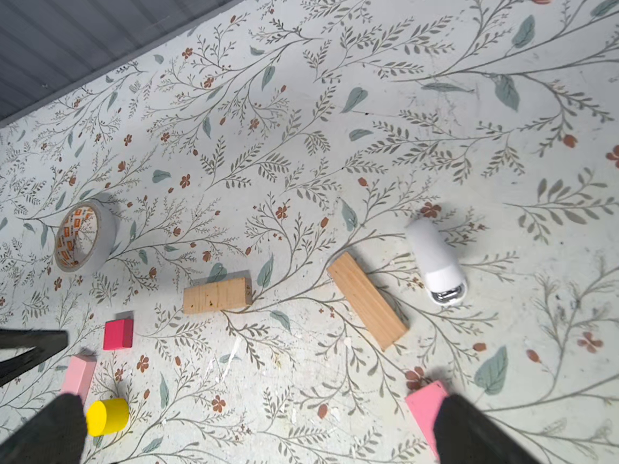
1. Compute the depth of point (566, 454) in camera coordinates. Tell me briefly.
About 0.26 m from the camera.
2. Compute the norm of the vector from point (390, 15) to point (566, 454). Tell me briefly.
About 0.37 m apart.
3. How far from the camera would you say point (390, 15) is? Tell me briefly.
0.38 m, roughly.
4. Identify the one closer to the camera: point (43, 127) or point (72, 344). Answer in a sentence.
The closer one is point (72, 344).
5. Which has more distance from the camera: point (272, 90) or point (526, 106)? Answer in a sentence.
The more distant is point (272, 90).
